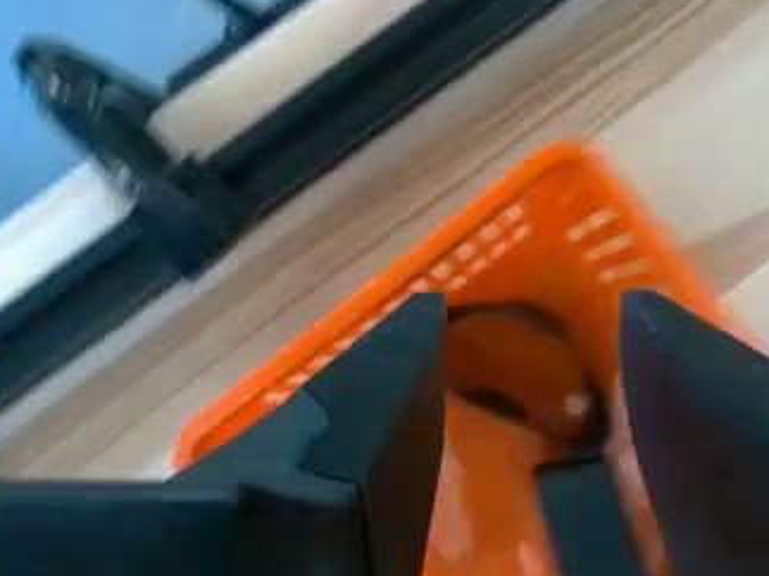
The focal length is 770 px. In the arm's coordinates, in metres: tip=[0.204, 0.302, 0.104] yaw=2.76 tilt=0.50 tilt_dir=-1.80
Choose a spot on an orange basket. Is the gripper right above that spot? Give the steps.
Orange basket: pixel (553, 243)
Going straight down, the gripper lands at: (541, 317)
Offset right in the picture ≈ 0.004 m
Offset up in the picture ≈ 0.021 m
Picture right, in the arm's axes = (cos(yaw), sin(yaw)) = (cos(2.76), sin(2.76)) = (-0.928, 0.372)
Picture up, in the arm's axes = (-sin(yaw), cos(yaw)) = (-0.372, -0.928)
Move = offset right × picture right + offset up × picture up = 0.004 × (-0.928, 0.372) + 0.021 × (-0.372, -0.928) = (-0.012, -0.018) m
Goal = tip + move = (0.204, 0.302) + (-0.012, -0.018) = (0.192, 0.284) m
Distance to move = √((-0.012)² + (-0.018)²) = 0.022 m
Lined up (within 0.02 m)? 0.022 ≥ 0.02, so no
